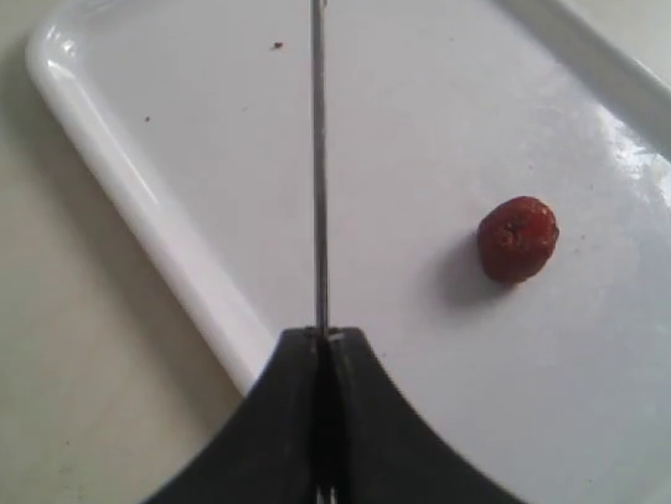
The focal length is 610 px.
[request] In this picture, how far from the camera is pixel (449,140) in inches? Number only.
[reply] 9.0
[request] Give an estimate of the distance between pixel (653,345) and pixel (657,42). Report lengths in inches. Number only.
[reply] 5.3
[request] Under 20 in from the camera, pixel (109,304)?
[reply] Yep
